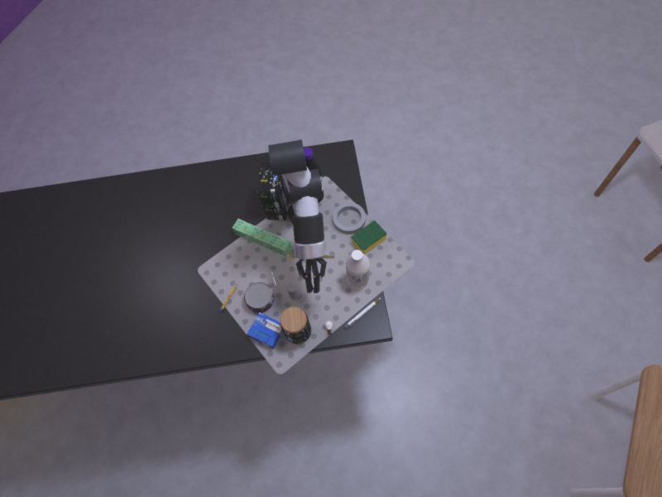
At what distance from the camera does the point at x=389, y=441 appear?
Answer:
The camera's distance to the point at x=389, y=441 comes out to 1.96m.
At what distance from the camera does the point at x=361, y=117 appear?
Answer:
The camera's distance to the point at x=361, y=117 comes out to 2.71m.
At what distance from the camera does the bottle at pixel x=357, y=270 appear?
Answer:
The camera's distance to the bottle at pixel x=357, y=270 comes out to 1.34m.
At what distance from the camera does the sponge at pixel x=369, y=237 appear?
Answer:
The camera's distance to the sponge at pixel x=369, y=237 comes out to 1.48m.
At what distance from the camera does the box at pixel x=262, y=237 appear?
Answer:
The camera's distance to the box at pixel x=262, y=237 comes out to 1.50m.
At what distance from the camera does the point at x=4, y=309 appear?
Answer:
The camera's distance to the point at x=4, y=309 comes out to 1.50m.
